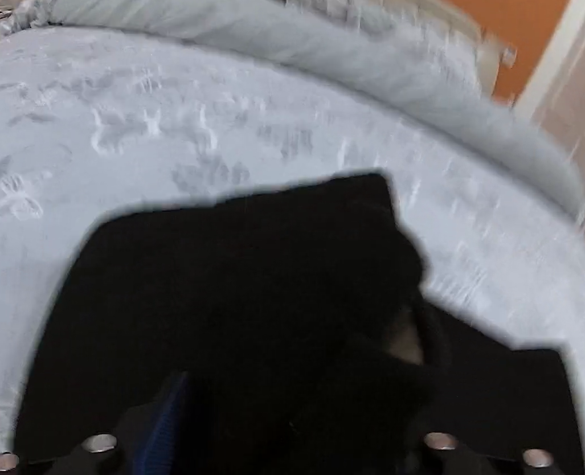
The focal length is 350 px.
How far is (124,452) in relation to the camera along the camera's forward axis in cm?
6.5

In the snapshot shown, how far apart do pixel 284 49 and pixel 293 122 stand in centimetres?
36.7

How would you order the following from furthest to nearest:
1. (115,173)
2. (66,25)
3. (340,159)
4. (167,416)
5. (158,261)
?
(66,25) → (340,159) → (115,173) → (158,261) → (167,416)

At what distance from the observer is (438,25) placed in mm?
1412

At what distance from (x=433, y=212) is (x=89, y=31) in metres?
0.880

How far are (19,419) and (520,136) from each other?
108.0cm

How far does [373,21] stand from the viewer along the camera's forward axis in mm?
1058

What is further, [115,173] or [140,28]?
[140,28]

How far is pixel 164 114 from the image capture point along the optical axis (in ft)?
1.328

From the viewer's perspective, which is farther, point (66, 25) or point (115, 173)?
point (66, 25)

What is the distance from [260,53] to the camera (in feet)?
2.456

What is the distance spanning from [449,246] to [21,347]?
1.408 ft

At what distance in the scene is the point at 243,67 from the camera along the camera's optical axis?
0.674 m

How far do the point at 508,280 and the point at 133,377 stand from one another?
1.455ft

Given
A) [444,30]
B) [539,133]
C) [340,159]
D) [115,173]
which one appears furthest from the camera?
[444,30]

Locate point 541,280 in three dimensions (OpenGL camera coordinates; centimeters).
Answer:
(39.6, -5.3, -45.2)

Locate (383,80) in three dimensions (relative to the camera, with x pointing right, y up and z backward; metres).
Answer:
(0.218, 0.379, -0.763)

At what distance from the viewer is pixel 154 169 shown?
31.1 centimetres

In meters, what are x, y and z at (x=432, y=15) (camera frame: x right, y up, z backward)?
(0.713, 1.137, -1.411)

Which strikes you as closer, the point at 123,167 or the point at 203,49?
the point at 123,167

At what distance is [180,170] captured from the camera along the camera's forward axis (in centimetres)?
32.3

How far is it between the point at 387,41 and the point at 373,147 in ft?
2.573

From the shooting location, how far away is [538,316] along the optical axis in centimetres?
36.8
